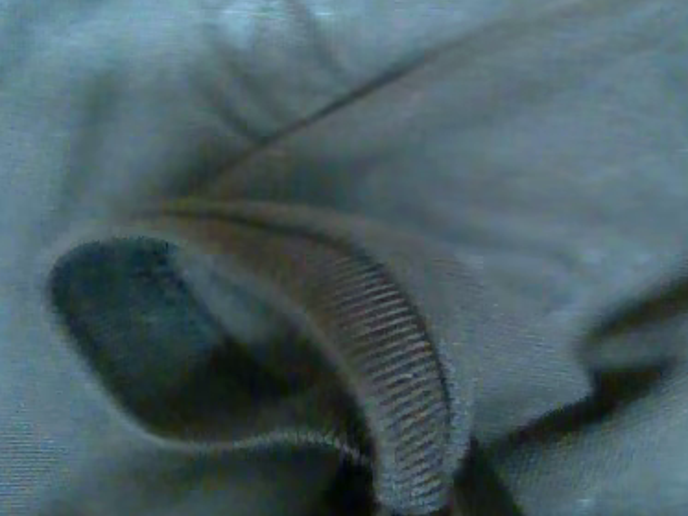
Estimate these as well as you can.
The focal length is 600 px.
Q1. Estimate the true distance between the spot at pixel (24, 435) and the spot at pixel (50, 465). Use m. Format: JSON
A1. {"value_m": 0.008}

Q2. Now find how far the spot at pixel (163, 194) is from the spot at pixel (128, 476). Use m. Format: JSON
A2. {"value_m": 0.061}

Q3. If I'm looking through this camera, how far away is the spot at pixel (24, 435) (m)? Format: JSON
A3. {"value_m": 0.137}

